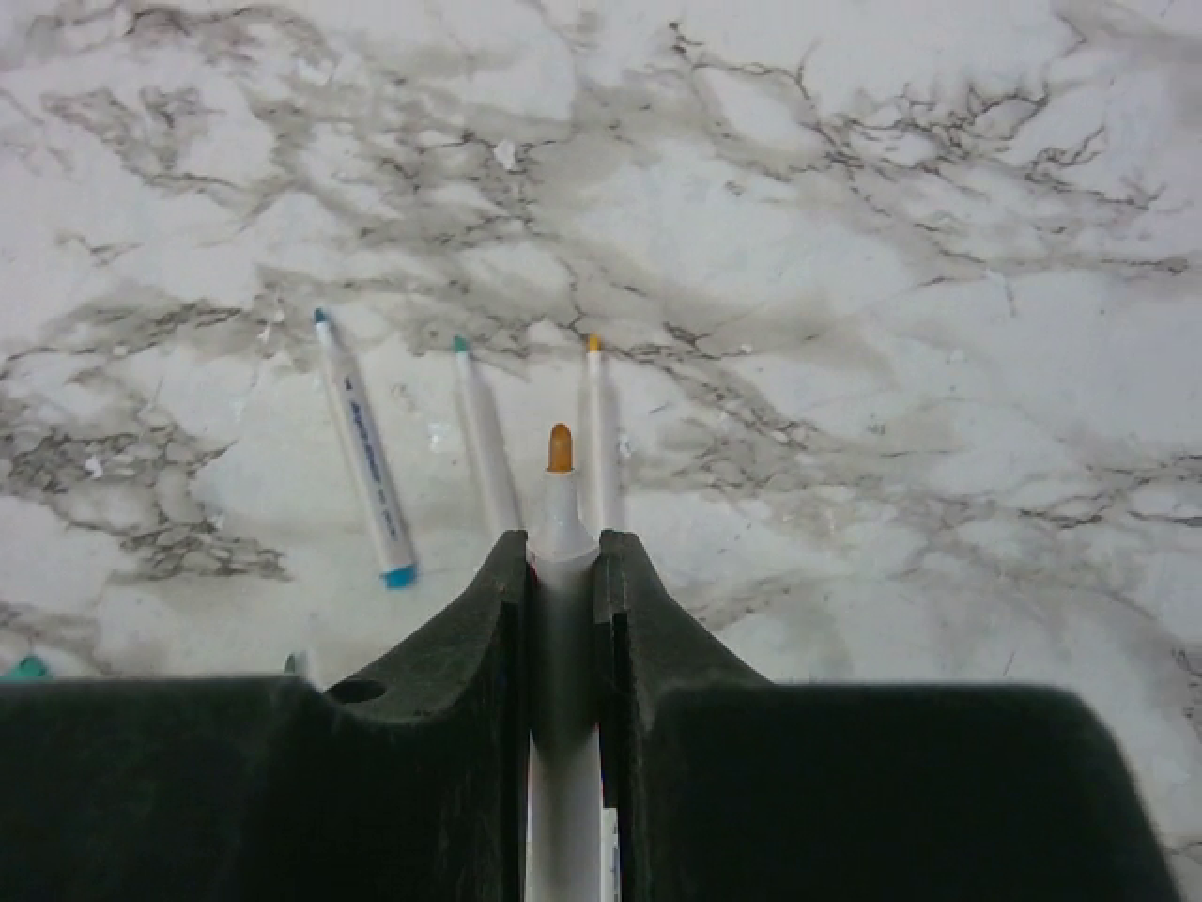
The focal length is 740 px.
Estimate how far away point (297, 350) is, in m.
0.290
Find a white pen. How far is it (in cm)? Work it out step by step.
Position in the image: (344, 384)
Edge pixels: (319, 308), (405, 585)
Apparent size = sqrt((405 - 319)**2 + (585 - 308)**2) = 290 px
Real size ~ 11.2 cm
Distance from the camera = focal length * real size / apparent size = 740 * 11.2 / 290 = 28.6 cm
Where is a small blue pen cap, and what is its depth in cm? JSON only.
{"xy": [399, 577], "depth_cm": 28.3}
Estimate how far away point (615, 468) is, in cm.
28.3
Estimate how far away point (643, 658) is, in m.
0.083
